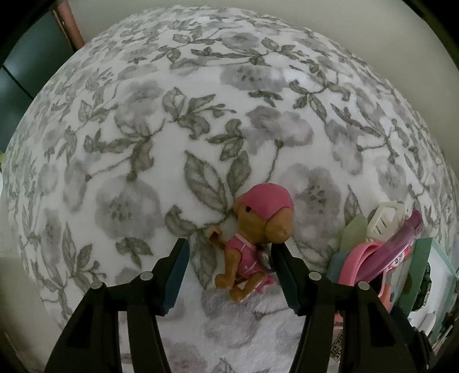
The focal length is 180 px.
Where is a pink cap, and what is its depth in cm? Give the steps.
Pixel: (266, 198)
Edge pixels: (249, 207), (288, 192)
Size in the image = √((288 − 249)² + (207 − 192)²) = 42 px
Actual size ≈ 2.6 cm
Distance = focal length × actual size / size in the image = 180 × 2.6 / 42 = 11.1 cm
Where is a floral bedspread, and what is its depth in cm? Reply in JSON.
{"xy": [179, 109], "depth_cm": 15.6}
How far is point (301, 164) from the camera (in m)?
0.15
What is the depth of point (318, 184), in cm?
14.3
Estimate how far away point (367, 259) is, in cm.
9.7
